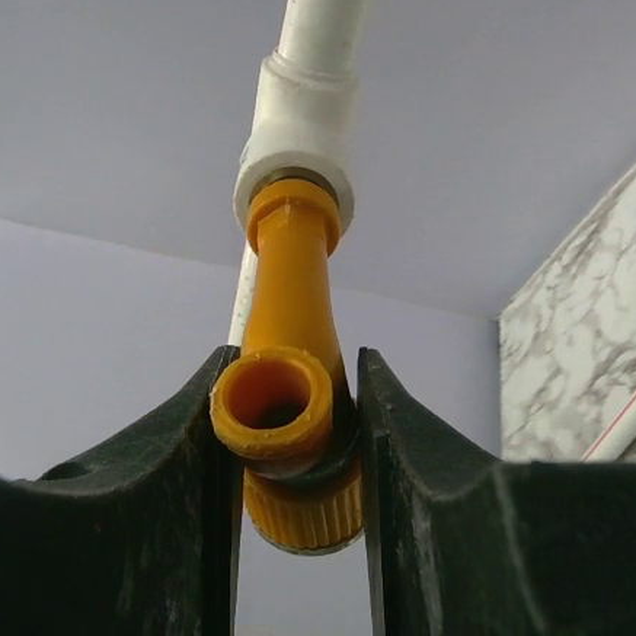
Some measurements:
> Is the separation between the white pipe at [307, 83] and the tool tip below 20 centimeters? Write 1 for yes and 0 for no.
1
